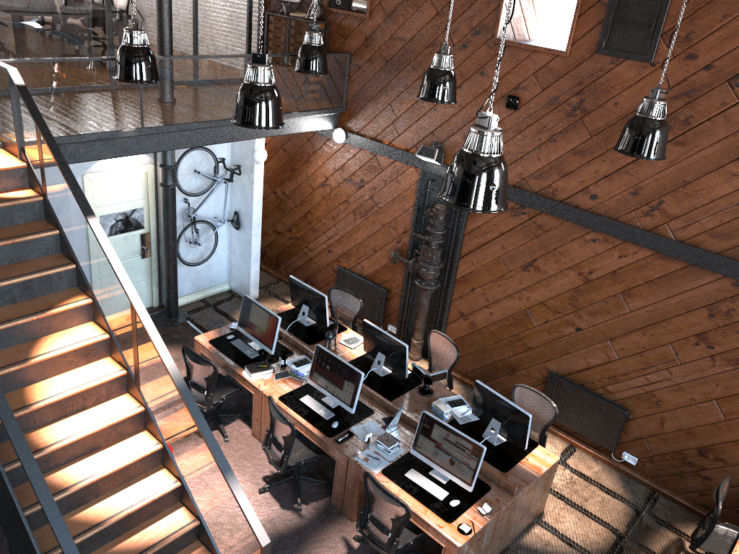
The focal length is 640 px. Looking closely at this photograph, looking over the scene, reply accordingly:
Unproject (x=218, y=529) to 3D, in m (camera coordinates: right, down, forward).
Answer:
(-1.19, 1.98, 5.02)

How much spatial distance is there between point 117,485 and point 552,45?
641 centimetres

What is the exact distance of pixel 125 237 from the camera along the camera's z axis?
9006mm

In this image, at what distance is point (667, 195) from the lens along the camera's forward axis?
6513mm

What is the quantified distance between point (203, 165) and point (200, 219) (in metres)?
0.84

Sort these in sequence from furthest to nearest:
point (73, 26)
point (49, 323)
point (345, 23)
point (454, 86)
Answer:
point (345, 23) > point (73, 26) > point (454, 86) > point (49, 323)

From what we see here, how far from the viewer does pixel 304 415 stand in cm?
674

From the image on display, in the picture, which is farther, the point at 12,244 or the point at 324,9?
the point at 324,9

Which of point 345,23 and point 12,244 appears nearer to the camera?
point 12,244

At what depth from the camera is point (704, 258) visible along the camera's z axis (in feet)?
21.0

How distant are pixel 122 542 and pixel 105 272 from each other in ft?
6.92

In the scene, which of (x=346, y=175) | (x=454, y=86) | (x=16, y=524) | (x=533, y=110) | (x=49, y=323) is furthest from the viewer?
(x=346, y=175)

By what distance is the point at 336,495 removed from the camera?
655cm

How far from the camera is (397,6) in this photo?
811 cm

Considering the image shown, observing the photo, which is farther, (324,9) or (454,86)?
(324,9)

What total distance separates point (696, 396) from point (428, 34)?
17.1 feet

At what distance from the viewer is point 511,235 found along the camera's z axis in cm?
786

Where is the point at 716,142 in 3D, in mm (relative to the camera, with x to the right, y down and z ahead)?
(3308, -1281, 6093)

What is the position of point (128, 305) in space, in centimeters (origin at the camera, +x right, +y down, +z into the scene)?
(-191, 23, 506)

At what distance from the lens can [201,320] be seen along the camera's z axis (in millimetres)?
9630

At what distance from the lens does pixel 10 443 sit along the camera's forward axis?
4173 millimetres

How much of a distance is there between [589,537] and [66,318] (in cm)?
553

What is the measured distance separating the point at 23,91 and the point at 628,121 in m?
5.14
